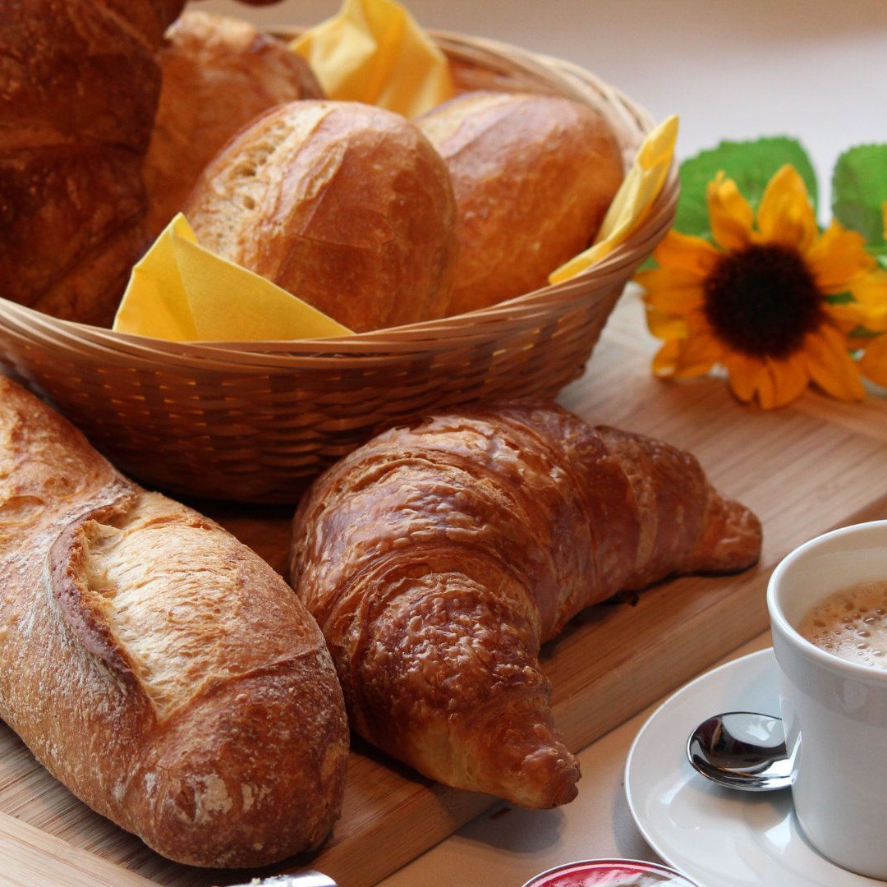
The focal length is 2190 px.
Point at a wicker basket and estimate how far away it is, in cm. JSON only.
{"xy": [299, 381], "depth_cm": 65.0}
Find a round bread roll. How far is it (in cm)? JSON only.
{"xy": [336, 212], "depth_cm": 66.3}
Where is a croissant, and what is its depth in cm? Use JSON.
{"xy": [494, 576], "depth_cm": 59.3}
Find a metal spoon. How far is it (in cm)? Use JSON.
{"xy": [742, 751], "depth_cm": 56.9}
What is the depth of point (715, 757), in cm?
56.9
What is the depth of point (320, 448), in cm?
67.9
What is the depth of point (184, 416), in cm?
67.1
